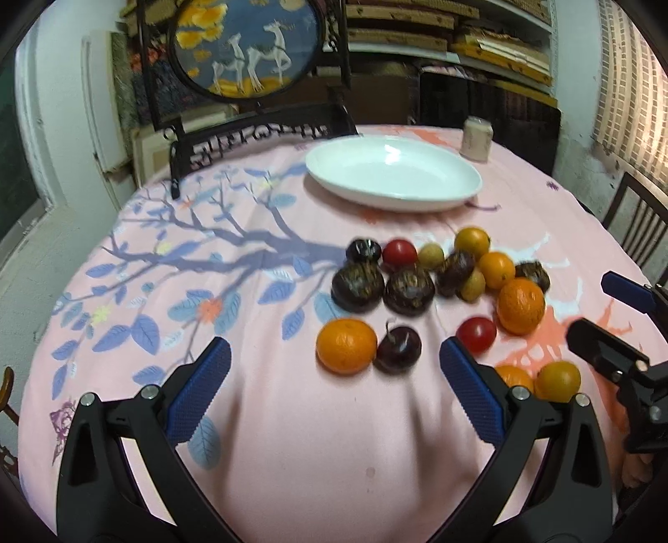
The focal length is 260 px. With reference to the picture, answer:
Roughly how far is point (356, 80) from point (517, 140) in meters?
1.090

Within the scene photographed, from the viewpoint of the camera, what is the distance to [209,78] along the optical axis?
32.6cm

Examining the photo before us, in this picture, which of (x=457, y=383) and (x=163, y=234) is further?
(x=163, y=234)

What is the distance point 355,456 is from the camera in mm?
116

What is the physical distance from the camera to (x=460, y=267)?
184mm

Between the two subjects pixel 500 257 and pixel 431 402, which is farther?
pixel 500 257

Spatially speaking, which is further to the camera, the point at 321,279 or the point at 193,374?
the point at 321,279

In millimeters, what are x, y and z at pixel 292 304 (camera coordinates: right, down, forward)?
(-33, 31, 200)

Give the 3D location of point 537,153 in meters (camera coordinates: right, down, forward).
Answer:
(1.258, -0.690, 1.094)

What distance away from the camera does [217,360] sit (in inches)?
3.77

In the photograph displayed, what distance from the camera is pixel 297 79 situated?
41.2cm

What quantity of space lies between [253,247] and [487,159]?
528 mm

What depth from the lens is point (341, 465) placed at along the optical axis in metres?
0.112

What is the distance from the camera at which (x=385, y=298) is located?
0.197 m

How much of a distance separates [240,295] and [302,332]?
65 mm

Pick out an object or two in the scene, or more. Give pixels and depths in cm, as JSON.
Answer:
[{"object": "dark plum", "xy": [399, 349], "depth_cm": 14.8}]

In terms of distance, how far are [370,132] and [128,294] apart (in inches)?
23.75

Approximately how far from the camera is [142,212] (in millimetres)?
339
